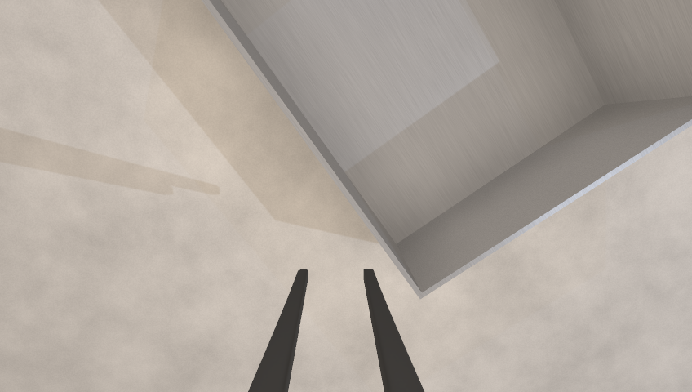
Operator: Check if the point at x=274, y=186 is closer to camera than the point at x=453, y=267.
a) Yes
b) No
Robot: b
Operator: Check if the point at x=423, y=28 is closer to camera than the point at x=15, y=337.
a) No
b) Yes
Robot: b
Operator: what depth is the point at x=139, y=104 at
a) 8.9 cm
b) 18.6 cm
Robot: b
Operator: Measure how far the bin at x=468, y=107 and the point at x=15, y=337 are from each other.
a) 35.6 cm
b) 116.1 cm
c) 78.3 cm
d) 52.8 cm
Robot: a
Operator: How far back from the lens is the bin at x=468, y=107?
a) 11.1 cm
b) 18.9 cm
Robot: b
